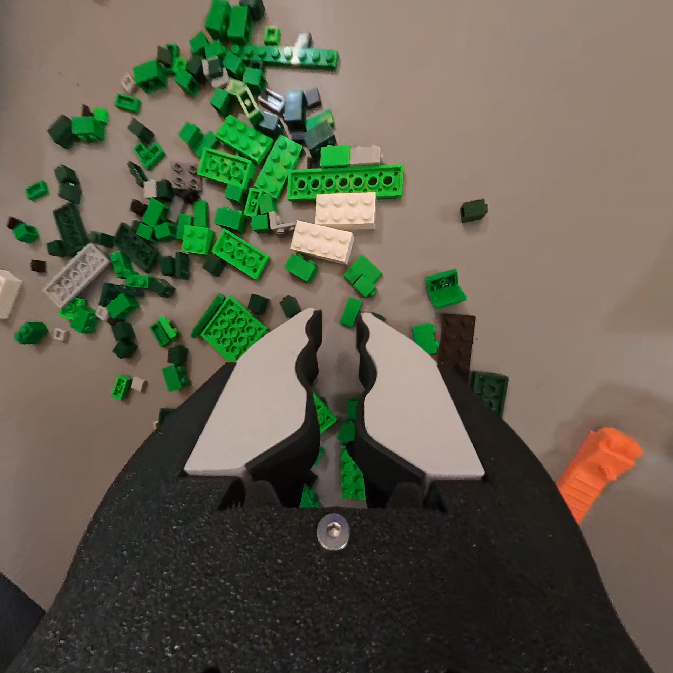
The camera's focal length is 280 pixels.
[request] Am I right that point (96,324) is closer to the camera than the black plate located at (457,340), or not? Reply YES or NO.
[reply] NO
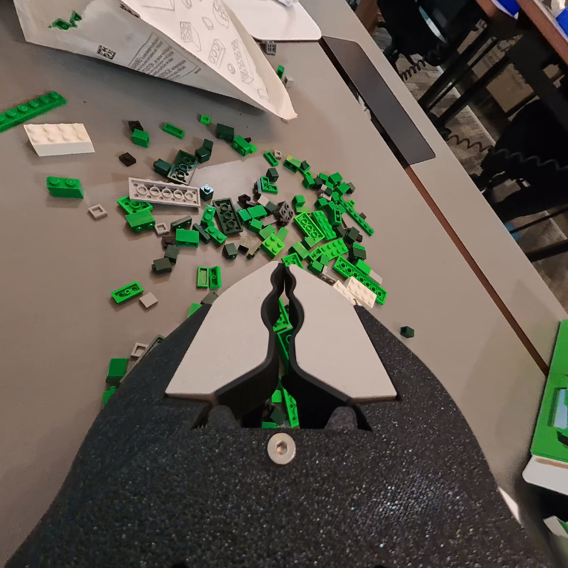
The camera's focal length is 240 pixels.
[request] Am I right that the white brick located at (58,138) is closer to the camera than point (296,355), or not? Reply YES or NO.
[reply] NO
